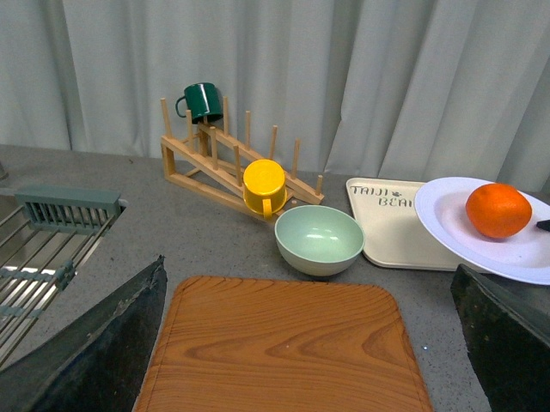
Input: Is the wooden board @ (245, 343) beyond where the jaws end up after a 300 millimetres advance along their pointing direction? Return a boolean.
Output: false
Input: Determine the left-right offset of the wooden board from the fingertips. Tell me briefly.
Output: For the wooden board: 44 millimetres to the left.
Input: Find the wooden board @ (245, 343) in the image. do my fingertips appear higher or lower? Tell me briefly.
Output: The fingertips are higher in the image.
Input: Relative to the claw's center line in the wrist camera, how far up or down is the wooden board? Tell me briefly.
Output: Shift 270 millimetres down to line up.
